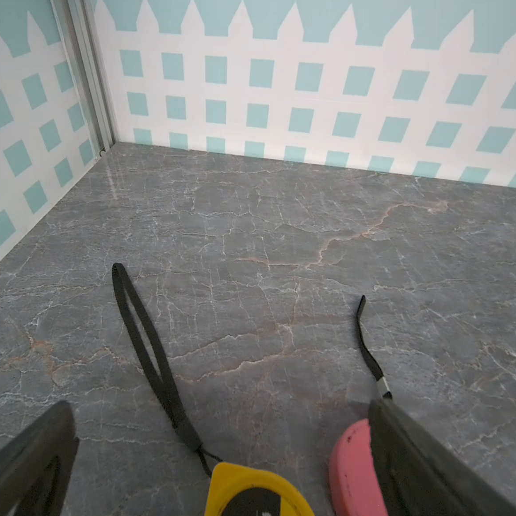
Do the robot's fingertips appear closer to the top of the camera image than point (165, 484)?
yes

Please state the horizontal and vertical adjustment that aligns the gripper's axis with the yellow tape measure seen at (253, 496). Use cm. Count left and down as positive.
[-1.6, 6.6]

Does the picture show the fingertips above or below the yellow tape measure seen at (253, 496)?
above

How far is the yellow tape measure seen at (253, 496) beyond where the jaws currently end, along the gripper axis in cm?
1.1

